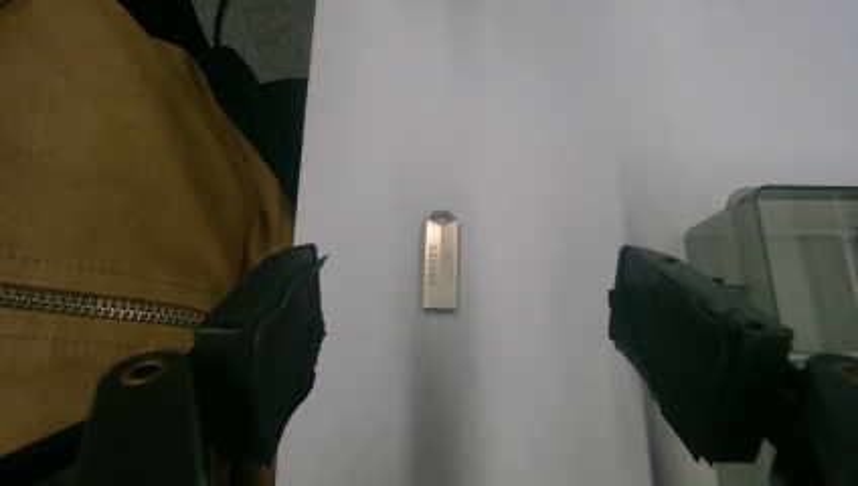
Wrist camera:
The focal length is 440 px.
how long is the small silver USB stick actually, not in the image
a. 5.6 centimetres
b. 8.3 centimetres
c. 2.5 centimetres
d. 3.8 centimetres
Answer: d.
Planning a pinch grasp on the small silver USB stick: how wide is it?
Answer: 1.3 centimetres
